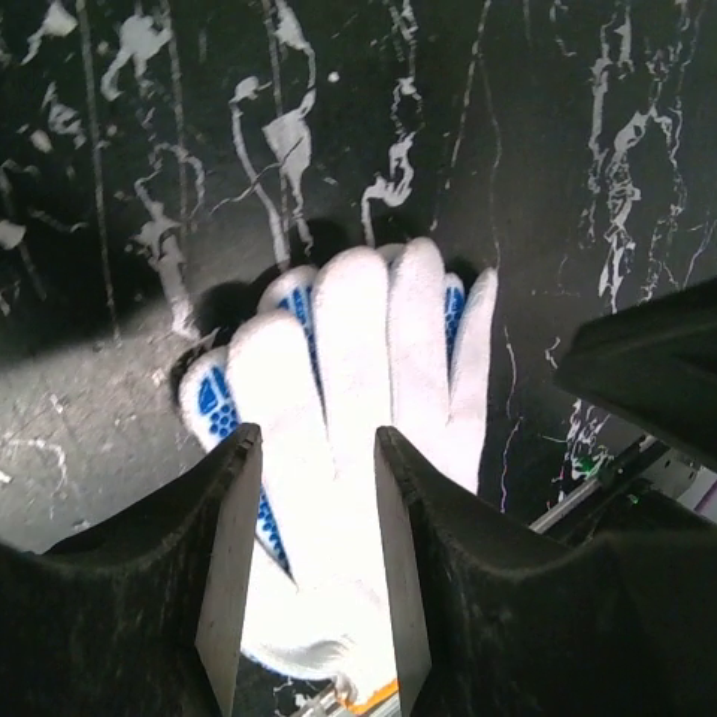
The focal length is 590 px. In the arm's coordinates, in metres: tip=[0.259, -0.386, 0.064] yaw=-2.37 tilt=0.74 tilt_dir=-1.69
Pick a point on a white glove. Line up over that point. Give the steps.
White glove: at (380, 332)
Spot straight below the gripper: (247, 384)
Error right in the image ≈ 0.052 m
Error up in the image ≈ 0.006 m
Image right, in the arm's axes = (cos(yaw), sin(yaw)) = (cos(-2.37), sin(-2.37)) = (-0.717, -0.697)
Image up, in the arm's axes = (-sin(yaw), cos(yaw)) = (0.697, -0.717)
Move = error right × image right + error up × image up = 0.052 × (-0.717, -0.697) + 0.006 × (0.697, -0.717) = (-0.033, -0.041) m
Target = tip + move = (0.259, -0.386) + (-0.033, -0.041) = (0.226, -0.427) m
Length of the move = √((-0.033)² + (-0.041)²) = 0.053 m
Lined up to begin with (within 0.02 m)? 0.053 ≥ 0.02, so no
